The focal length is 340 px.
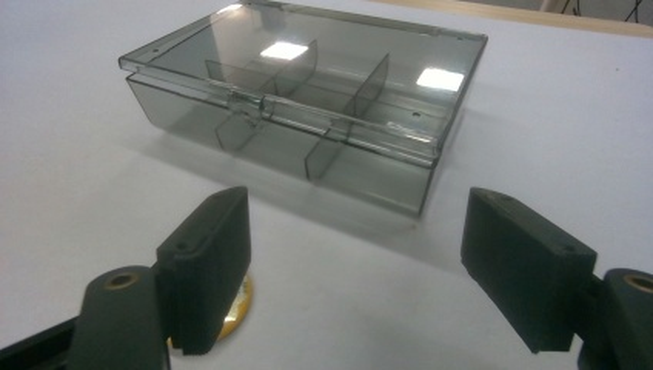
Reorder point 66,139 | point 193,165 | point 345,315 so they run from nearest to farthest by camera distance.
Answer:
point 345,315
point 193,165
point 66,139

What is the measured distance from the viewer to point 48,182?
0.202 m

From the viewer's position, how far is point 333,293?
0.490ft

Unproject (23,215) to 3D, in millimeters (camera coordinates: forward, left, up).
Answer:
(186, 169, -16)

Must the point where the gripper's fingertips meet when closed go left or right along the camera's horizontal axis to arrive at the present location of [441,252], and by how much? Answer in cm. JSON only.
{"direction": "right", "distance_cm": 4.7}

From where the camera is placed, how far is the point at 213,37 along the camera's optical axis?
230mm

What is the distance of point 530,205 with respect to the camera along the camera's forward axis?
179 millimetres

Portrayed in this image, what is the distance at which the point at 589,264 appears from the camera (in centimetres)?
6.4

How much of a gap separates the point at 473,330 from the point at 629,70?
0.889 ft

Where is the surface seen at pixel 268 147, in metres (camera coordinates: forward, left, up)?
(0.194, 0.033, 0.023)

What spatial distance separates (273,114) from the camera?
0.579 ft

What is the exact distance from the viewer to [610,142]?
21.0 cm

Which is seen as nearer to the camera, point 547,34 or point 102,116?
point 102,116

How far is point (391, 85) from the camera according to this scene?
9.69 inches

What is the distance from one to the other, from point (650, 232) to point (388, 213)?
5.07 inches

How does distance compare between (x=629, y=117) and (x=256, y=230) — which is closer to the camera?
(x=256, y=230)

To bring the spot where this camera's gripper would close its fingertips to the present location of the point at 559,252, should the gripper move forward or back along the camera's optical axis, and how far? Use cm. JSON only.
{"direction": "back", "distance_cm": 4.8}

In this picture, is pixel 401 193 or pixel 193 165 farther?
pixel 193 165

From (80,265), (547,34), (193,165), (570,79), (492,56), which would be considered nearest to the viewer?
(80,265)

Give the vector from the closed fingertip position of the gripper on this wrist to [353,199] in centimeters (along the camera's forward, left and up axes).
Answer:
(7.2, -0.7, 0.1)

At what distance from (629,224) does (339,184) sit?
0.491 feet

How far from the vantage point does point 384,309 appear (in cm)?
14.4

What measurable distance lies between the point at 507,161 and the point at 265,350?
17.1 centimetres

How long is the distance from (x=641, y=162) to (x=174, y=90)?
280 millimetres

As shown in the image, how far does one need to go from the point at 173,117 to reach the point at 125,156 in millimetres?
40

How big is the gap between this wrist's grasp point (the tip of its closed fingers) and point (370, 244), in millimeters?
58

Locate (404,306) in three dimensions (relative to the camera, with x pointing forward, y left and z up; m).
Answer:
(0.145, -0.034, -0.052)
